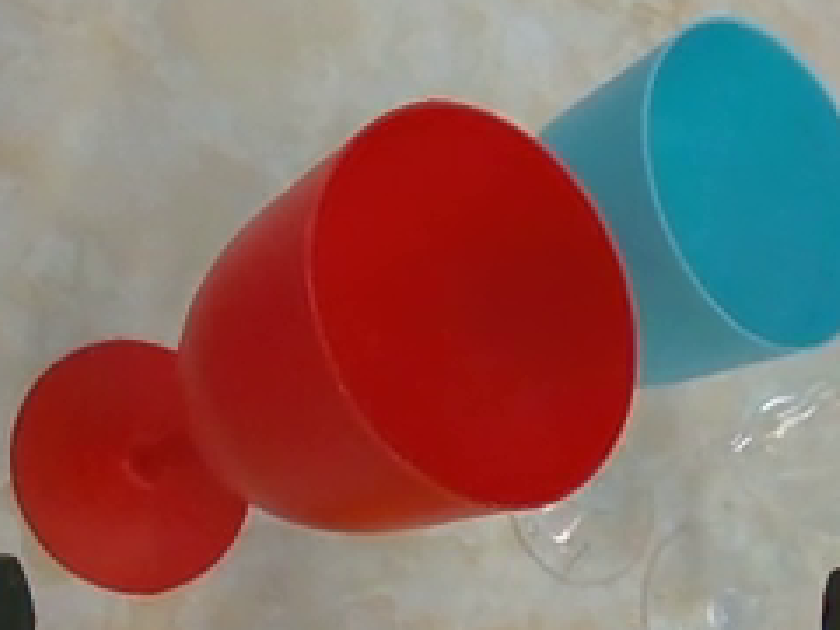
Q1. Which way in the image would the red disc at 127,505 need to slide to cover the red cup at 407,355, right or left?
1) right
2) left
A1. 1) right

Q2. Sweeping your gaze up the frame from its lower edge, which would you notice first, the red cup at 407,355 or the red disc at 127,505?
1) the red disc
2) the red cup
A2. 1) the red disc

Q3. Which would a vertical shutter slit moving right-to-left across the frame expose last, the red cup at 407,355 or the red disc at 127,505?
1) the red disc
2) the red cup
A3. 1) the red disc

